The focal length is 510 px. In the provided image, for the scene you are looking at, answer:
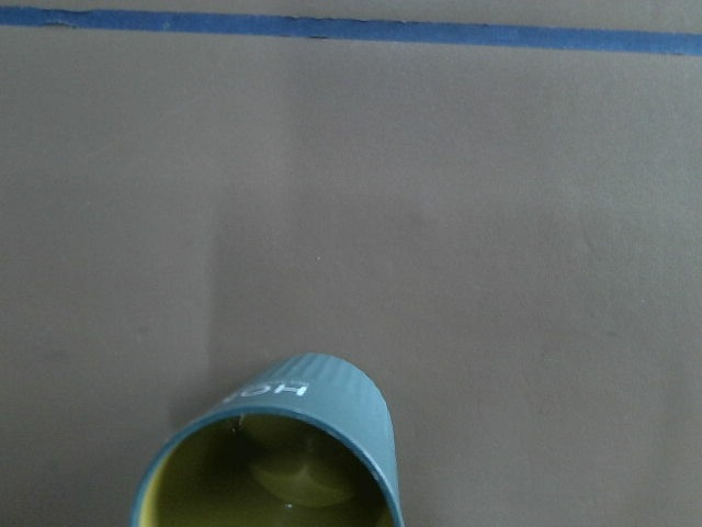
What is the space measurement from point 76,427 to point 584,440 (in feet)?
0.823

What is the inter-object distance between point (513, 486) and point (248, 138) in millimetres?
213

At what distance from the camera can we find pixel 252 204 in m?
0.250

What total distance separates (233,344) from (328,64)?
0.145 meters

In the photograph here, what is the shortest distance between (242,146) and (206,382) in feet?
0.388

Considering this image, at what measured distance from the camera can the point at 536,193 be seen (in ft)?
0.795

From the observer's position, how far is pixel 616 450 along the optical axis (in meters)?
0.242

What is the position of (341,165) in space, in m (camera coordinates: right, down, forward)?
(-0.005, -0.047, 0.247)

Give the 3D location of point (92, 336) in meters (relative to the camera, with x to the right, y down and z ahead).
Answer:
(-0.131, 0.038, 0.255)

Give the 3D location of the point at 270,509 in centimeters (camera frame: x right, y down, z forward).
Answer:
(-3.8, 11.5, 23.5)

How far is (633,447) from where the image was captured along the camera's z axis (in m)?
0.241

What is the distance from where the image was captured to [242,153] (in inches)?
9.85

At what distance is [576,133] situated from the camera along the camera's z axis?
241 mm

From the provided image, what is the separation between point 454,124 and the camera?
0.801 ft

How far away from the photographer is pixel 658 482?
0.791 ft

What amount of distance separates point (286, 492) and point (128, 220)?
0.506ft

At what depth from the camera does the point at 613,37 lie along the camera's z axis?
0.785 feet

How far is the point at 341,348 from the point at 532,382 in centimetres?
9.3
